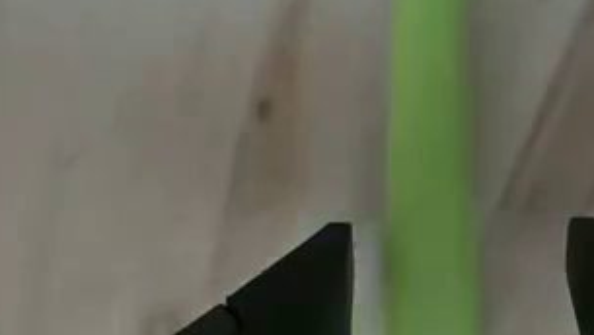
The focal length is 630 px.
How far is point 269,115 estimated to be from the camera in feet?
0.38

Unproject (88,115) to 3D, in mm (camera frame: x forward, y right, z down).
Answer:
(124, -38, -10)

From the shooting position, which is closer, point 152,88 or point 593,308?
point 593,308

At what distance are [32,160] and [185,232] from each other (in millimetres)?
32

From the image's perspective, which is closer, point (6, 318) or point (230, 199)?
point (230, 199)

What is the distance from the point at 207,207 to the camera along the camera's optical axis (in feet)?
0.41

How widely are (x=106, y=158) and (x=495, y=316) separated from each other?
0.08m

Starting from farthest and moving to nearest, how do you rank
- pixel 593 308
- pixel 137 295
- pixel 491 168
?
1. pixel 137 295
2. pixel 491 168
3. pixel 593 308

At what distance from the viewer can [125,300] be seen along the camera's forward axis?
13.9cm

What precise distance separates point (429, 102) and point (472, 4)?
0.02 metres

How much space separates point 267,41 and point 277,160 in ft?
0.07

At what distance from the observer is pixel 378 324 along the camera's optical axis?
12.8cm

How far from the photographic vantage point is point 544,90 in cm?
10.2

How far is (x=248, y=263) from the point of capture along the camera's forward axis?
0.424 ft

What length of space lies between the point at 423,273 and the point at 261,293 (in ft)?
0.15

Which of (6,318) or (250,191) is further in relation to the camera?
(6,318)

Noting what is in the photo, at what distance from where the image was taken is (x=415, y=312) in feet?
0.40

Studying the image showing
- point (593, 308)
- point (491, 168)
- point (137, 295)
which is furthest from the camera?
point (137, 295)

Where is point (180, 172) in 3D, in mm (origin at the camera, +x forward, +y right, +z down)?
(124, -21, 1)

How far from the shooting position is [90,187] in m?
0.13

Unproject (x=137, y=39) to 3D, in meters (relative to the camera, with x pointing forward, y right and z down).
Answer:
(0.115, -0.028, -0.023)

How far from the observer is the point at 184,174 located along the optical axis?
12.4 cm

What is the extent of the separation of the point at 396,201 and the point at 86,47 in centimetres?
6.2
